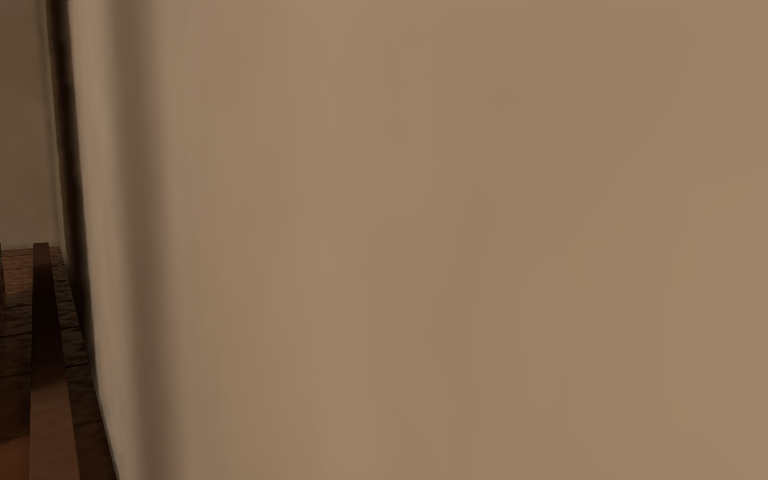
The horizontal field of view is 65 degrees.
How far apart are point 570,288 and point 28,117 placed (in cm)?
448.0

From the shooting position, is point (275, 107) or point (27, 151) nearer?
point (275, 107)

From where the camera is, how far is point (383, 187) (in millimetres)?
190

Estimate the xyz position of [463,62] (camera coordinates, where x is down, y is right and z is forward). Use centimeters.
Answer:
(-4.4, 2.0, 15.1)

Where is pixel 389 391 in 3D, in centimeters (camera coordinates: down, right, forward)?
(5.0, 0.2, 19.7)

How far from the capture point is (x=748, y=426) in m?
0.095

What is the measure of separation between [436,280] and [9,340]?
95.25 inches

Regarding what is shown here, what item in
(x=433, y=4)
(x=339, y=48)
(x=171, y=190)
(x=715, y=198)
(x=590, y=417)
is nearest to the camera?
(x=715, y=198)

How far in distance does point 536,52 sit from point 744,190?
5.3cm

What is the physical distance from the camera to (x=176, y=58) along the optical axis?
0.440 metres

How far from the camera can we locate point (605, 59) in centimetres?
11.3

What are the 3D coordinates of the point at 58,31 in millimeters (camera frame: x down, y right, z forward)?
(-676, -1056, 1958)

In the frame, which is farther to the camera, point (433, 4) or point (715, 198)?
point (433, 4)

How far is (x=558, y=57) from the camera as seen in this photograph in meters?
0.123

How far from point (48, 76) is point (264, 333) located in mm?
3681

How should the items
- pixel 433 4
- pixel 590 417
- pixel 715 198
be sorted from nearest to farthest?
pixel 715 198 → pixel 590 417 → pixel 433 4

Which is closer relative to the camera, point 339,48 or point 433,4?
point 433,4

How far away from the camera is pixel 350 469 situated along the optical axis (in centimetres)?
22.9

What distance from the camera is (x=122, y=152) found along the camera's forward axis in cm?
75.7

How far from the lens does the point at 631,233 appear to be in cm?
11.1

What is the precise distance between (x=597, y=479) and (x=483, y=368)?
0.127ft

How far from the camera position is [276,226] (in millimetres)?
280

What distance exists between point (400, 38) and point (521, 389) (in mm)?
103
